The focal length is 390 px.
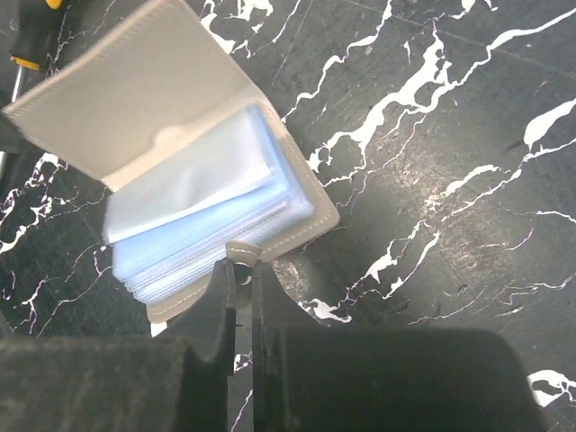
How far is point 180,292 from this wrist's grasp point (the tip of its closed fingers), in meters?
0.050

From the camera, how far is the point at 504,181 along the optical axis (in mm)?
196

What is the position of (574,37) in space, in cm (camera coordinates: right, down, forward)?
(12.9, -8.1, 18.8)

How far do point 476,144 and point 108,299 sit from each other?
232 millimetres

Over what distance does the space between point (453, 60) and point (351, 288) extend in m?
0.125

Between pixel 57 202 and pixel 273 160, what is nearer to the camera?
pixel 273 160

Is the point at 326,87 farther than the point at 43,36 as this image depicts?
No

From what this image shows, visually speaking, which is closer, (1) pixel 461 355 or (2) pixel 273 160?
(1) pixel 461 355

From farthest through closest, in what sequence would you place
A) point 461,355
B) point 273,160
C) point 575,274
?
point 575,274 → point 273,160 → point 461,355

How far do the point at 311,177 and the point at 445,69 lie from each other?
8.5cm

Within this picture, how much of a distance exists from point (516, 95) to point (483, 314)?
106mm

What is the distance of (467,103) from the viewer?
19.8cm

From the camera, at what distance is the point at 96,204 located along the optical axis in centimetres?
24.5

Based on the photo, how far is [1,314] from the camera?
0.268 m

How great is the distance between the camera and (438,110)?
20.1cm

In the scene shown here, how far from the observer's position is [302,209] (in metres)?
0.172

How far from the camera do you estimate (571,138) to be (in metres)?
0.190

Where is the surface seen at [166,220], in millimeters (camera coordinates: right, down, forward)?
(-55, 2, 172)

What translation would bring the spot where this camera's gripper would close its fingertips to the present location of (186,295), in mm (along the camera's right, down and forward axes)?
(-33, 17, 33)

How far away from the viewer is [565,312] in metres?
0.192

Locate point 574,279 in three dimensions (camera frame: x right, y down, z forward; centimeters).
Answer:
(13.2, 2.9, 19.1)

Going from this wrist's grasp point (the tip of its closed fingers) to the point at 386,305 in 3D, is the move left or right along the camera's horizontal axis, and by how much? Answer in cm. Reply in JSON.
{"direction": "right", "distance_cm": 6.7}

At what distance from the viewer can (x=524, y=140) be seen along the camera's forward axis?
0.635 feet

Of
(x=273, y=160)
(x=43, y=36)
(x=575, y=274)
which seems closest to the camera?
(x=273, y=160)

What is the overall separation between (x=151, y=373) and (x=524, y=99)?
0.701 ft

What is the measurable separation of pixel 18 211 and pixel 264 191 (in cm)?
20.3

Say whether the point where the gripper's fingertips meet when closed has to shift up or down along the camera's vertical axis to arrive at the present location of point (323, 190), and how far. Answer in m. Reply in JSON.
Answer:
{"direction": "up", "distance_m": 0.033}
